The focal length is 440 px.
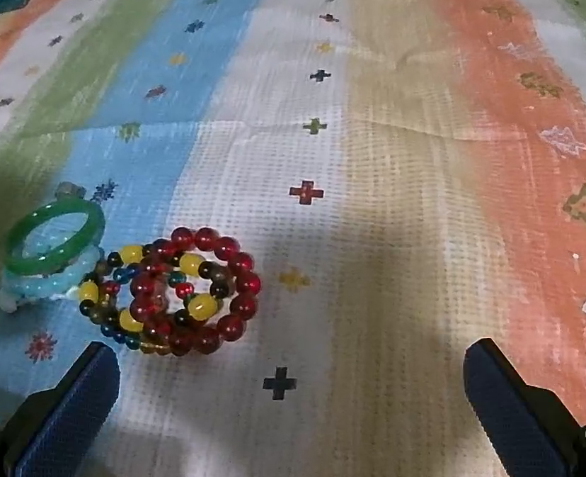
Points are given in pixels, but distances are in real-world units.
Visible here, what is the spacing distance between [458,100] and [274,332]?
0.731ft

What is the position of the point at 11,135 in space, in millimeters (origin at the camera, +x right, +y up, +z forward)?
(-261, 93, 335)

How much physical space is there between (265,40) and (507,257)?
0.285 meters

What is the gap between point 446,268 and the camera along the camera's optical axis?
8.81 inches

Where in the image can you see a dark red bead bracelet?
(197,291)

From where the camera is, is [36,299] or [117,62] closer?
[36,299]

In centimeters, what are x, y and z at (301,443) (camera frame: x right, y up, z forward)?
(0.4, -9.1, 17.9)

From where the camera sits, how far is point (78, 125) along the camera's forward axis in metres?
0.332

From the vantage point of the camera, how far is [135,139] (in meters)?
0.310

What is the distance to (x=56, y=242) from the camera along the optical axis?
0.260 meters

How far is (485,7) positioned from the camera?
1.327ft

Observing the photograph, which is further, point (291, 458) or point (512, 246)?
point (512, 246)

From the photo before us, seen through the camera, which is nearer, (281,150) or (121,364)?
(121,364)

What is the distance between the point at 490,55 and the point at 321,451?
0.351 meters

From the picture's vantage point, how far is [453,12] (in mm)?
395

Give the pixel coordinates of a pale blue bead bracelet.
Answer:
[35, 293]

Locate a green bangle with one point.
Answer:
(56, 237)

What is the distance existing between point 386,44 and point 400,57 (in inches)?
0.98

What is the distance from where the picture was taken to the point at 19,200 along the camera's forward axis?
0.939ft

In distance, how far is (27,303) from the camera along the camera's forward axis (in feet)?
0.765
